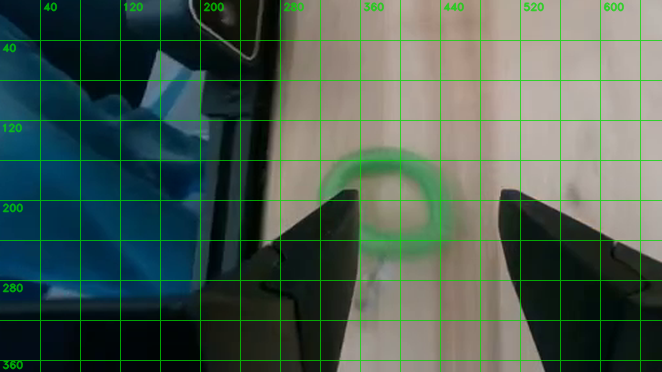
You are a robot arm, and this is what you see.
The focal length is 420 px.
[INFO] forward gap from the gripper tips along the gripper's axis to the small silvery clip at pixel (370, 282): 1.7 inches
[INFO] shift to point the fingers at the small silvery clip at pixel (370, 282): Left by 0.8 inches; down by 2.3 inches
